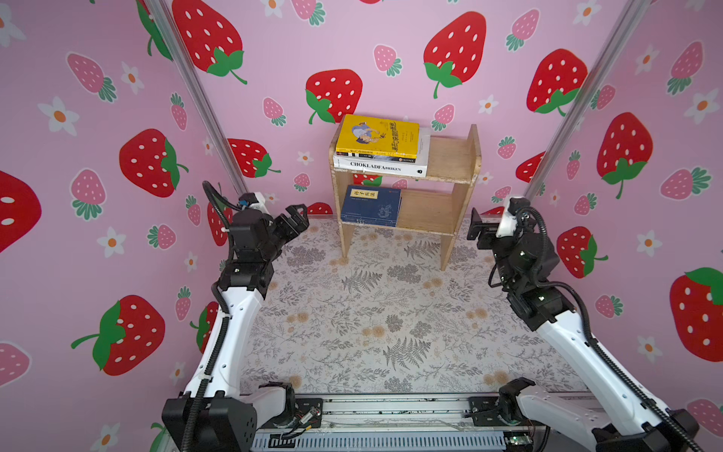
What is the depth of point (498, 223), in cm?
58.9
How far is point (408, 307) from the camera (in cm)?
96.5
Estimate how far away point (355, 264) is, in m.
1.076
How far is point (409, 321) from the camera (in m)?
0.930
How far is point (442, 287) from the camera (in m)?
1.013
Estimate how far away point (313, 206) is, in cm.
124.3
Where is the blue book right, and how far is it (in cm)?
(377, 206), 91.3 cm
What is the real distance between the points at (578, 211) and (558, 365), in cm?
49.7
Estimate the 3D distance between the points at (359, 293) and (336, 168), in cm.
45.9
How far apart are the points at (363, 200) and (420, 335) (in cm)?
48.5
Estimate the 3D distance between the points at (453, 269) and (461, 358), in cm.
33.2
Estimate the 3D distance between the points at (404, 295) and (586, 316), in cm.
57.9
